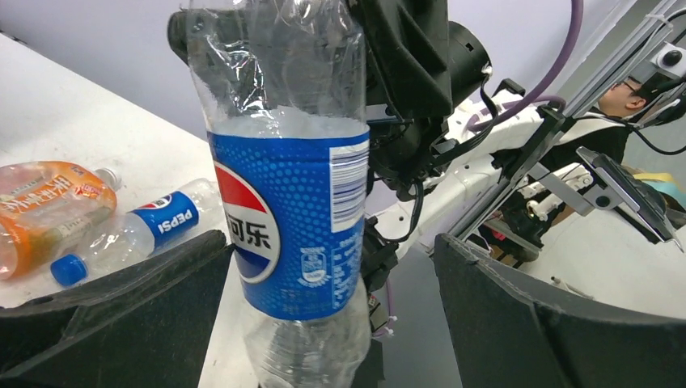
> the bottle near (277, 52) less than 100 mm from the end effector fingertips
Yes.
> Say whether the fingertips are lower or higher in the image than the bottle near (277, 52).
Lower.
